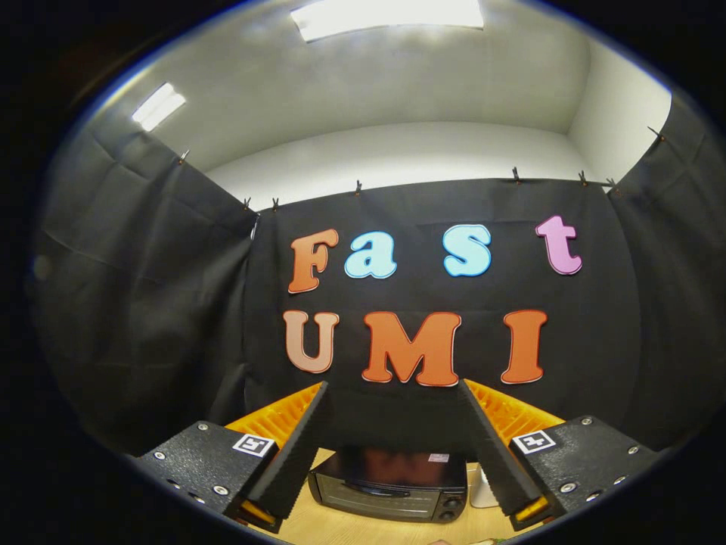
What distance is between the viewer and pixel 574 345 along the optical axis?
559 mm

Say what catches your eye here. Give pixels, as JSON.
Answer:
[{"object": "wooden table", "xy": [370, 530]}, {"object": "black toaster oven", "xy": [389, 484]}]

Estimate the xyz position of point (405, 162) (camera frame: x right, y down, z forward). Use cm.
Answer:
(31.3, -100.9, 177.1)

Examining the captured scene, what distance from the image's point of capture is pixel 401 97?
1603 millimetres

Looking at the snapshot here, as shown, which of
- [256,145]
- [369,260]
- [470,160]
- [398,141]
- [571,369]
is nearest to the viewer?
[571,369]

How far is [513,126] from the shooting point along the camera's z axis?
1.630 meters

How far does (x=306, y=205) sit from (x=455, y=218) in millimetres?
720

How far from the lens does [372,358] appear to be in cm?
80.7

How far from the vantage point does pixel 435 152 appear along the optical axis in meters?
1.730

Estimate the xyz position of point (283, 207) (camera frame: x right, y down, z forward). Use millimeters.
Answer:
(-430, -401, 1245)

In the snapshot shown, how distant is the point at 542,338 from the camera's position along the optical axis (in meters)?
0.617

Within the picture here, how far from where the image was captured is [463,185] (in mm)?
916

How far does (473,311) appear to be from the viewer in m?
0.739

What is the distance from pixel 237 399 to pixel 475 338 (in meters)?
1.051

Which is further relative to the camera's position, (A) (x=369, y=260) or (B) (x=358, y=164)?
(B) (x=358, y=164)

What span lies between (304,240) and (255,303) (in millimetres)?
404

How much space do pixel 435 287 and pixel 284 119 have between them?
7.561 feet

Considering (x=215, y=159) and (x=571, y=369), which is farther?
(x=215, y=159)
